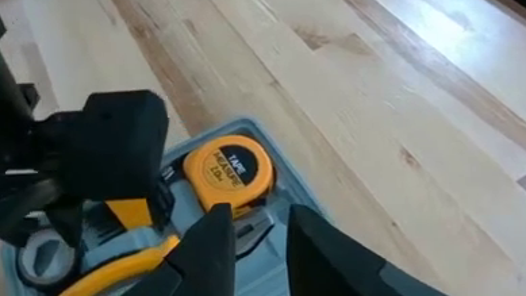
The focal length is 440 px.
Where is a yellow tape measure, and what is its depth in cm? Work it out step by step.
Pixel: (227, 168)
Edges: (197, 194), (267, 155)
Size in the image = sqrt((267 - 197)**2 + (194 - 155)**2) = 80 px
Actual size ~ 5.5 cm
Distance from the camera = focal length * actual size / size in the image = 440 * 5.5 / 80 = 30.2 cm
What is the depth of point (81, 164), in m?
0.201
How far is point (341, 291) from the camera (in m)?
0.070
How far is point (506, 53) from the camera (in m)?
0.382
